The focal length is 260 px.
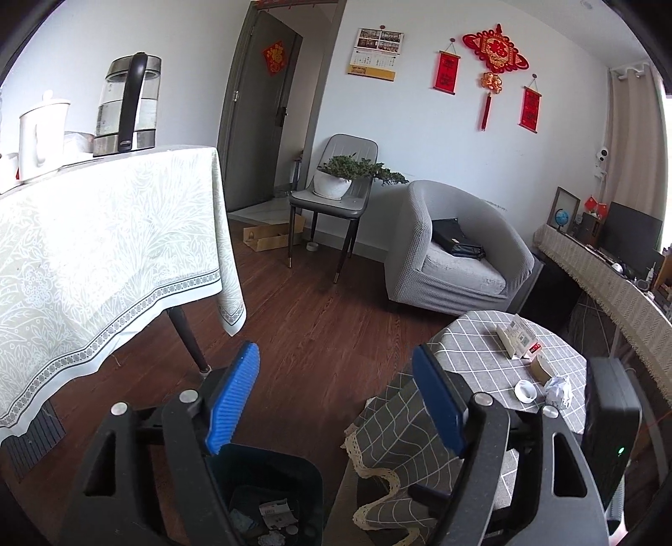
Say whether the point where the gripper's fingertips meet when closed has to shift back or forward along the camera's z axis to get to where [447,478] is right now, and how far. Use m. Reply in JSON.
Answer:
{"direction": "forward", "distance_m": 0.066}

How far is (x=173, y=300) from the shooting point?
16.54 inches

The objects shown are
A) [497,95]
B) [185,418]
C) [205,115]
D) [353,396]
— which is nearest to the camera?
[185,418]

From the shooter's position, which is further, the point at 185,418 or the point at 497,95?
the point at 497,95

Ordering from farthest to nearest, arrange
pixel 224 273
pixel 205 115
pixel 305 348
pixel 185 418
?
pixel 205 115
pixel 305 348
pixel 224 273
pixel 185 418

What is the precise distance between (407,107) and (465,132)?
16.19 inches

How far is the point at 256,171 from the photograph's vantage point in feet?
7.938

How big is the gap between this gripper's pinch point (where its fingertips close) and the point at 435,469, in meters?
0.248

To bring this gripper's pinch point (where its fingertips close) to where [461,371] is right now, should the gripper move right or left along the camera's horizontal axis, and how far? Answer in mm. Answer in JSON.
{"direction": "right", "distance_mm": 178}

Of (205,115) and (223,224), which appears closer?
(223,224)

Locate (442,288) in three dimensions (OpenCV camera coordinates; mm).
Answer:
(511, 46, 1140)

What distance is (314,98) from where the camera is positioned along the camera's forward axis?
1.484 m

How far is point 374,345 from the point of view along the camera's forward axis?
1.086 meters

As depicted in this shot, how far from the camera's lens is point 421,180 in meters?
1.412

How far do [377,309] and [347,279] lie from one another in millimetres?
307

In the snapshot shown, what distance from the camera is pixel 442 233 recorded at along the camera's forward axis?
4.306 feet

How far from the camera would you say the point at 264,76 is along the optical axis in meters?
1.815

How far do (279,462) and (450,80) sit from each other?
6.571 ft

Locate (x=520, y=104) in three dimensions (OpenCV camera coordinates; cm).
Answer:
(123.7, -115.6, 107.6)

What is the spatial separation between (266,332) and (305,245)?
946 mm

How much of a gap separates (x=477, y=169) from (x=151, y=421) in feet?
5.997

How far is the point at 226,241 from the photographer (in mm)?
499

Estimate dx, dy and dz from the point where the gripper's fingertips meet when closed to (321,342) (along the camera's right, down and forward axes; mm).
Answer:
(-50, 232, 921)

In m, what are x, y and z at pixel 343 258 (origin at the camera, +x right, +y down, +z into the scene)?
(0.054, -0.114, 1.439)

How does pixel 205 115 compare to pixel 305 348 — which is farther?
pixel 205 115

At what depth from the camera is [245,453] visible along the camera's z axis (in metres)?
0.385

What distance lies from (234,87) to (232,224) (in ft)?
4.028
